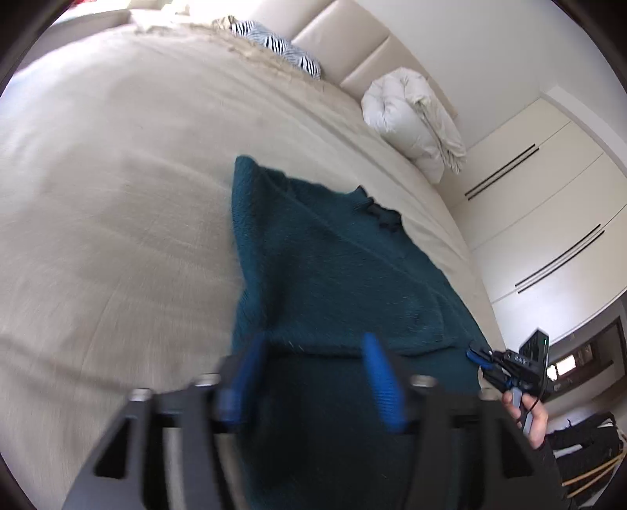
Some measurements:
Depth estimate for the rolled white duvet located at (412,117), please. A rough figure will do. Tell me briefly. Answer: Roughly 37 inches.
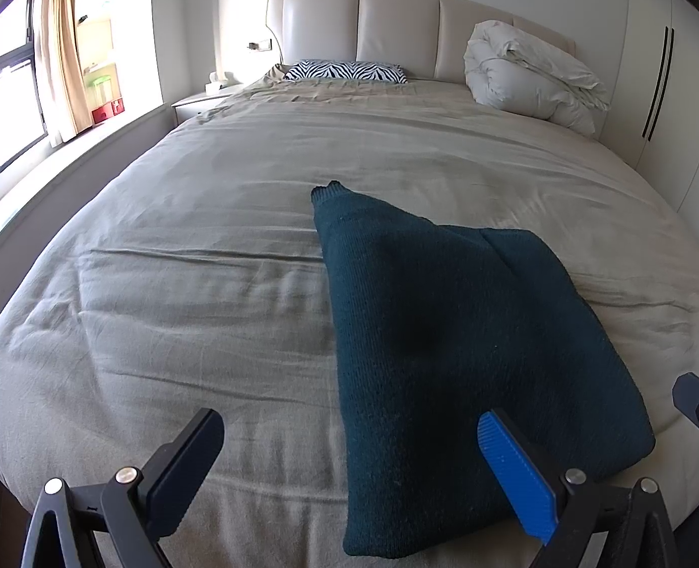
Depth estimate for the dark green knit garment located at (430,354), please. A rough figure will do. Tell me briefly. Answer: Roughly 7 inches.
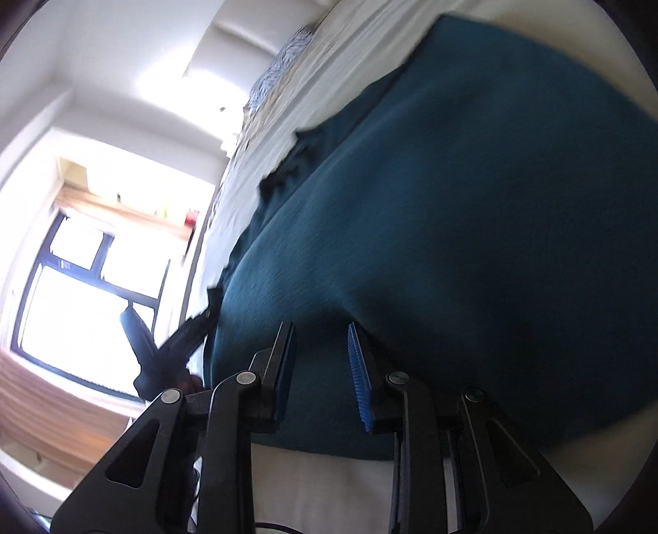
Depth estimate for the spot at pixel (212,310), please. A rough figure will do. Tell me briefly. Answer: Roughly 14 inches.
